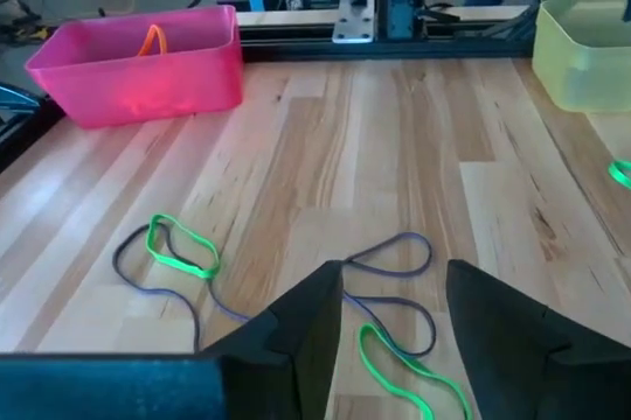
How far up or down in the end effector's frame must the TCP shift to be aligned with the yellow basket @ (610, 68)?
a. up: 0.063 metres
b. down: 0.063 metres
a

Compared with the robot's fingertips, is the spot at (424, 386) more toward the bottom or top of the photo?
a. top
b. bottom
b

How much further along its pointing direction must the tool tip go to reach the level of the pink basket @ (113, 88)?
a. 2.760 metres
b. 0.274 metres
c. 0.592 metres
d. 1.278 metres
b

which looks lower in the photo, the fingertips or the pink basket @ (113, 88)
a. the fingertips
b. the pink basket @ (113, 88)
a

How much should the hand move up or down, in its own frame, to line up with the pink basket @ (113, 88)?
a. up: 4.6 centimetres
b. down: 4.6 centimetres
a

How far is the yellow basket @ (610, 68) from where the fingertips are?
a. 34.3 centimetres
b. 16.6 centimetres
a

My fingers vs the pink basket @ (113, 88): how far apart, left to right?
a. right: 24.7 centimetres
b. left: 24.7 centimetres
b

